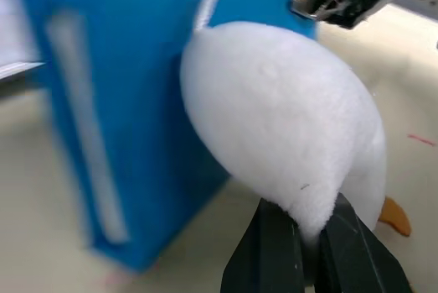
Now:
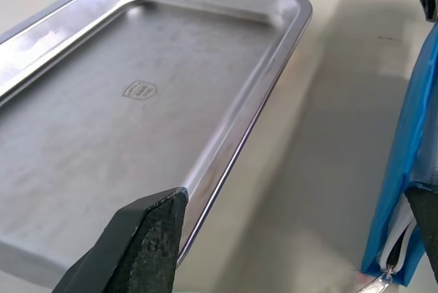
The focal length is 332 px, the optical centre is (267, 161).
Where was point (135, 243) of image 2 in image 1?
on the gripper
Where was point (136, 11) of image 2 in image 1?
out of view
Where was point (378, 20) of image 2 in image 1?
hidden
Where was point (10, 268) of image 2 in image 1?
out of view
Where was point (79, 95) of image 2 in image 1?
out of view
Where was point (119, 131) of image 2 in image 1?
out of view
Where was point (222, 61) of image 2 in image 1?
hidden
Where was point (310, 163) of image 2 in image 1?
hidden
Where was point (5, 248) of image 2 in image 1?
out of view
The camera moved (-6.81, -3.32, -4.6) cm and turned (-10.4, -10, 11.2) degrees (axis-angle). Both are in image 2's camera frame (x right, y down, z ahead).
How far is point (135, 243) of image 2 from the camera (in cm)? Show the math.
In image 1: it moves with the camera, so can't triangulate
Depth by eye ≈ 6.8 cm
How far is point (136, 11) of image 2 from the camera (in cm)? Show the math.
In image 1: out of view, so can't triangulate
Depth by eye ≈ 32.6 cm
